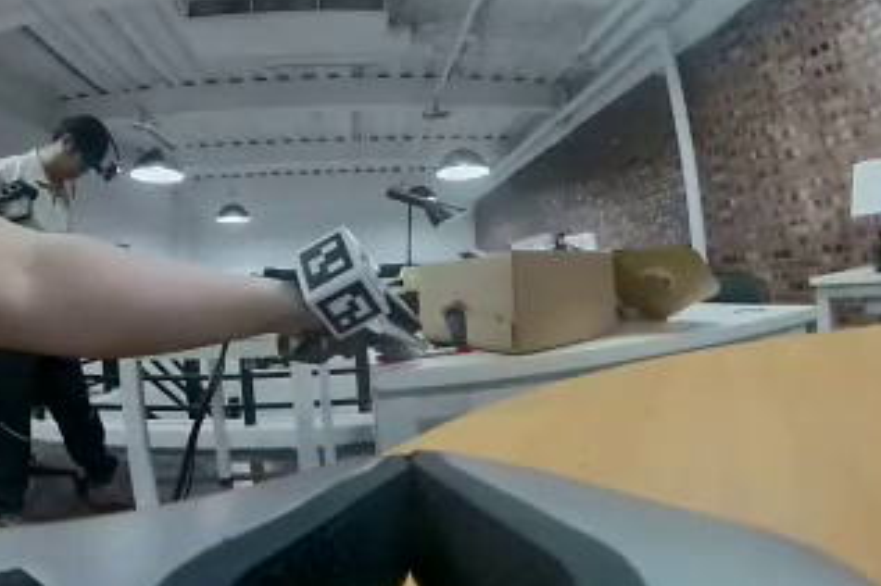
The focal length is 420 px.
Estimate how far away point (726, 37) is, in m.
2.14
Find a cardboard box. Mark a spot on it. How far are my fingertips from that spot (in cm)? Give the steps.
Where the fingertips would meet: at (398, 434), depth ≈ 10.7 cm
Cardboard box: at (523, 301), depth ≈ 52.8 cm
Ahead = object depth − fingertip depth = 52.8 − 10.7 = 42.1 cm
Right of the fingertips ≈ 13.5 cm
Down from the fingertips ≈ 3.0 cm
Straight-line distance = √(ahead² + right² + down²) = √(42.1² + 13.5² + 3.0²) = 44.3 cm
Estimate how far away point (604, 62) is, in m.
3.20
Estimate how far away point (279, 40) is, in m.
2.59
